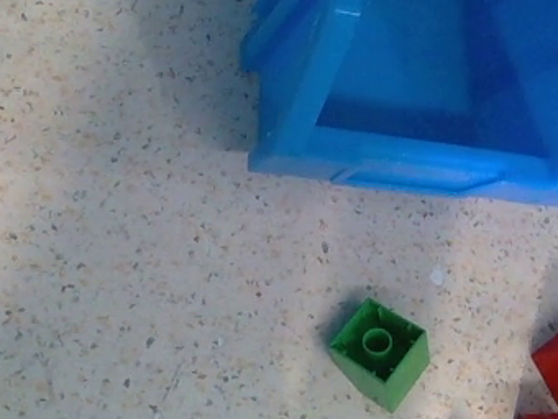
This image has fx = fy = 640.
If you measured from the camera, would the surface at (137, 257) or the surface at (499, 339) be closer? the surface at (137, 257)
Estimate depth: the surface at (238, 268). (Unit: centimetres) 29.9 cm
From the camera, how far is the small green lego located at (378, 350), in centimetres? 30.5 cm
